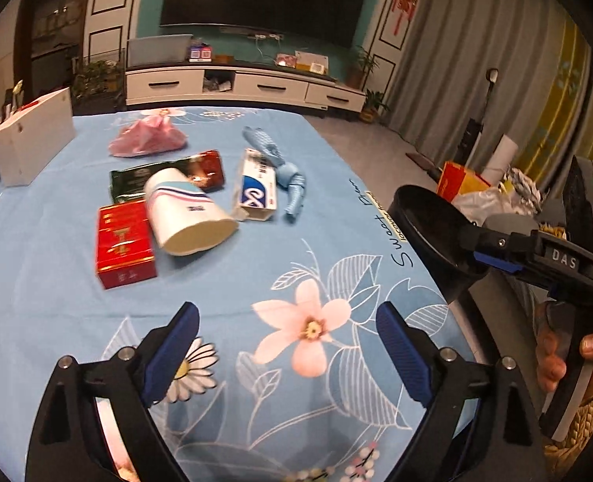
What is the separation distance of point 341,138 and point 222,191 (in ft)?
5.509

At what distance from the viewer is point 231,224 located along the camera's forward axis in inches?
9.19

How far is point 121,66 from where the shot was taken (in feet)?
3.560

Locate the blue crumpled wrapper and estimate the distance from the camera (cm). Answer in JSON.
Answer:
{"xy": [280, 167], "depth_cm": 31.2}

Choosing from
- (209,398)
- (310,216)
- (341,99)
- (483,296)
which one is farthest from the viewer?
(341,99)

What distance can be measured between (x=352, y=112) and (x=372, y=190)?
4.200 feet

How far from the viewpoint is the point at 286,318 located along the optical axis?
198 mm

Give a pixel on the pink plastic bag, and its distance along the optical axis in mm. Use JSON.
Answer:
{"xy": [146, 140], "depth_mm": 285}

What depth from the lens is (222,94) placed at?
152.2cm

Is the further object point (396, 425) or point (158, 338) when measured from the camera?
point (396, 425)

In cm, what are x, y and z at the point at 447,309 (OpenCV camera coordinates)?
(18.6, 8.3, 24.6)

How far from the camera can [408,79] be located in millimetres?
1994

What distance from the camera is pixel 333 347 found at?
189mm

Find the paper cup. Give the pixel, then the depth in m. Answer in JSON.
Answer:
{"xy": [190, 214], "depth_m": 0.190}

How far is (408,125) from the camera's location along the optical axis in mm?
2214

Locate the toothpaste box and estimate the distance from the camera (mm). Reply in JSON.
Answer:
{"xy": [257, 185], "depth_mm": 279}

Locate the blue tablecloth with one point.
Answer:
(60, 301)

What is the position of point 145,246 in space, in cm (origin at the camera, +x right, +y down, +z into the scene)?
(-13.1, 0.5, 18.2)

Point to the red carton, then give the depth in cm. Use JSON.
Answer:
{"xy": [125, 244], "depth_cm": 17.6}

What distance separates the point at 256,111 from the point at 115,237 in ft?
1.545

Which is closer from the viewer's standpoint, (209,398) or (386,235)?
(209,398)

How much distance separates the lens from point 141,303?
6.64 inches

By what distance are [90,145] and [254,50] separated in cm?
188.1
